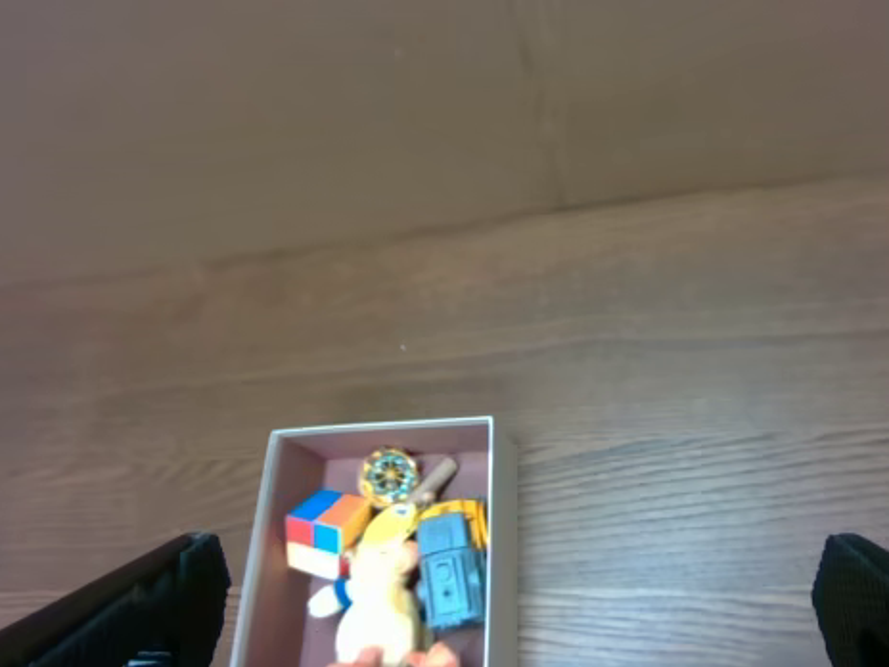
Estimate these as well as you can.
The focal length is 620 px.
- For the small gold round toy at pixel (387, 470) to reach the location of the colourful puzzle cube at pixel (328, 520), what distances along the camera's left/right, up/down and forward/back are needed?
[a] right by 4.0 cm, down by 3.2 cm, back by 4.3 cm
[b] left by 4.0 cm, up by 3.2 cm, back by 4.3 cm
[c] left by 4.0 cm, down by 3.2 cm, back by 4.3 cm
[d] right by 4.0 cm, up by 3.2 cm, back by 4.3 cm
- [c] left by 4.0 cm, down by 3.2 cm, back by 4.3 cm
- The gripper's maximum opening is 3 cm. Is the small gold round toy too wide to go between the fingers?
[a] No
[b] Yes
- [b] Yes
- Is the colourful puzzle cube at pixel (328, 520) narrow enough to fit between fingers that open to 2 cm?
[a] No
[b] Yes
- [a] No
